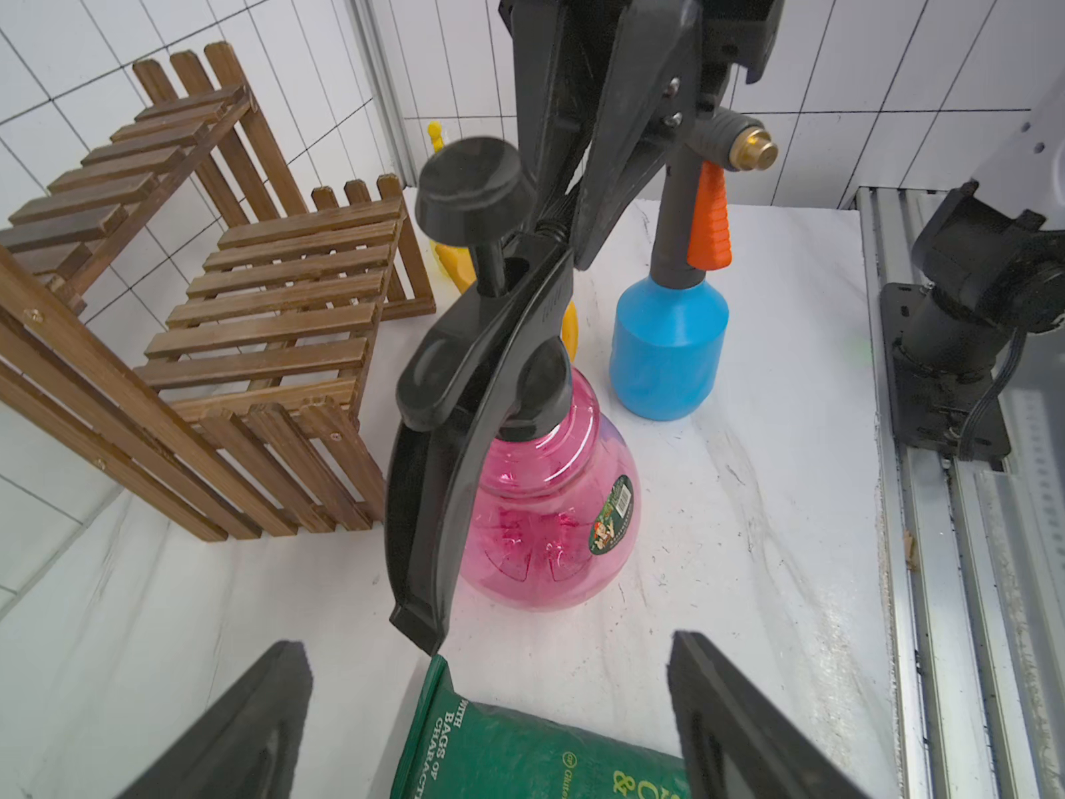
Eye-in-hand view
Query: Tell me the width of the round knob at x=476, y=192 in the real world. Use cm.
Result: Best guess: 2.9 cm.
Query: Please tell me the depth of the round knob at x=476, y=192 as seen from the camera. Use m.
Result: Close to 0.107 m.
